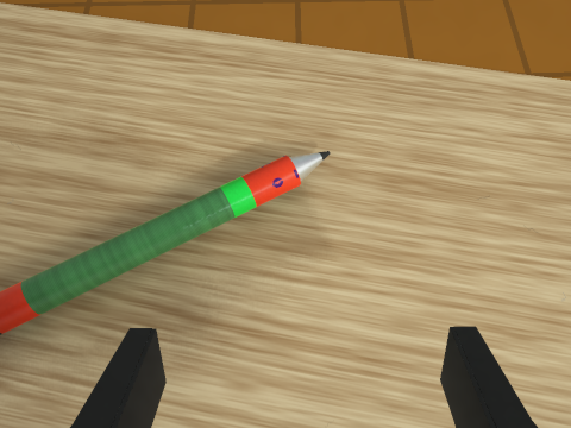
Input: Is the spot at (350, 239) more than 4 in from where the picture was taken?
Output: yep
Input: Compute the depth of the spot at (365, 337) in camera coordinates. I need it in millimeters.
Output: Roughly 151 mm from the viewpoint.
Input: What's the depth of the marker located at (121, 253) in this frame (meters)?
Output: Its depth is about 0.156 m.
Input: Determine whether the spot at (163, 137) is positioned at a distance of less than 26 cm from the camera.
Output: yep
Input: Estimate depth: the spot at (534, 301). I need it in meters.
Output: It's roughly 0.154 m from the lens.
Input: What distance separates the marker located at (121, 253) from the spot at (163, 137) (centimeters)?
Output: Straight line: 5.6 cm.
